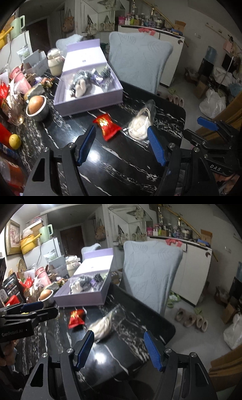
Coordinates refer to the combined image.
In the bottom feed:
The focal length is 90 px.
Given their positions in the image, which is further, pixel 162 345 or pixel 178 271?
pixel 178 271

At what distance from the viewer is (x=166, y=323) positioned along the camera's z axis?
24.5 cm

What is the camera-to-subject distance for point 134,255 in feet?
1.886

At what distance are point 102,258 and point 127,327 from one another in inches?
21.14

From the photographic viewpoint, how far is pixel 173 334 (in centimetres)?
22.0

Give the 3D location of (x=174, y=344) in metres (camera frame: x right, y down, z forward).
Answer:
(0.631, 0.432, 0.852)

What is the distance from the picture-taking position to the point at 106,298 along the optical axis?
0.364 meters

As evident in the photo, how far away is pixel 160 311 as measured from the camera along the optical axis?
1.678 ft

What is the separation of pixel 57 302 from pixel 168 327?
1.410 ft

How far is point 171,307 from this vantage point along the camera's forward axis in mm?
1286

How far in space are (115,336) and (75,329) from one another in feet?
0.429

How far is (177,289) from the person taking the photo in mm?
1370

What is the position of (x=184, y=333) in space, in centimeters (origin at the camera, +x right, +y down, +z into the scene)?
(81.5, 33.5, 93.3)

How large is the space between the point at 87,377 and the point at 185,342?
3.699 feet

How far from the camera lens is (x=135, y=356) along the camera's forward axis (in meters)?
0.187

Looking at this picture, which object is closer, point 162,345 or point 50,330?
point 162,345

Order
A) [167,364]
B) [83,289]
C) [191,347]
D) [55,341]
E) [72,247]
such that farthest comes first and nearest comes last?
[72,247]
[191,347]
[83,289]
[55,341]
[167,364]

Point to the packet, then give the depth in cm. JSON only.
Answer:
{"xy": [76, 318], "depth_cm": 25.9}
